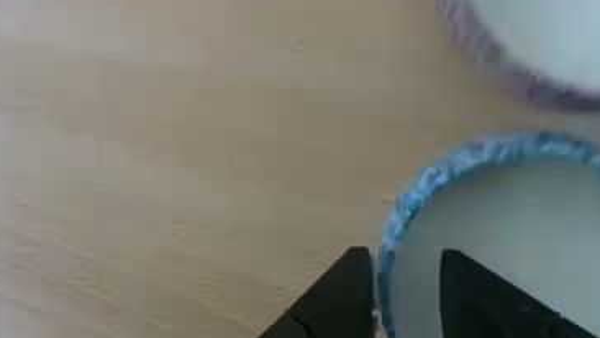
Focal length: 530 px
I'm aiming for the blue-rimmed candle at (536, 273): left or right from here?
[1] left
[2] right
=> [2] right
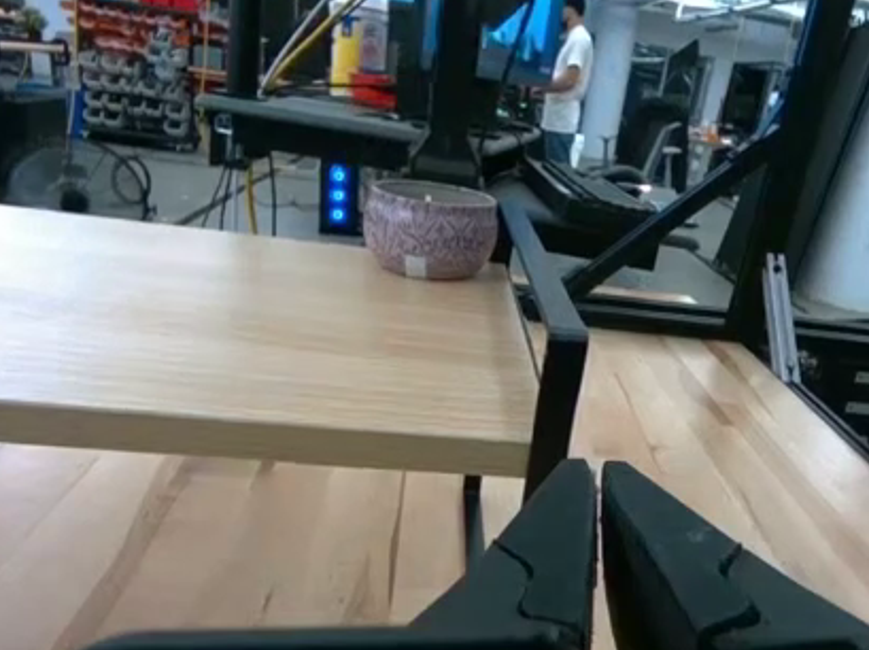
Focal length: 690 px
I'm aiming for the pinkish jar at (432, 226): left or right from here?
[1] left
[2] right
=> [1] left
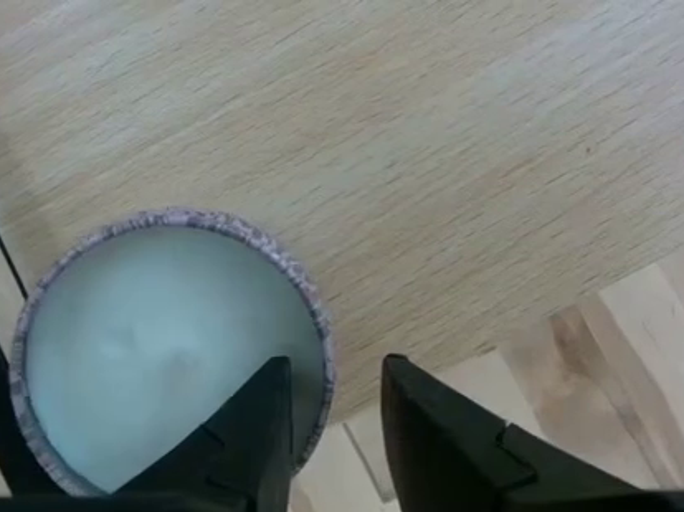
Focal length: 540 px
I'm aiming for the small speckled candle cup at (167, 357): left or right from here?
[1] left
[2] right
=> [1] left
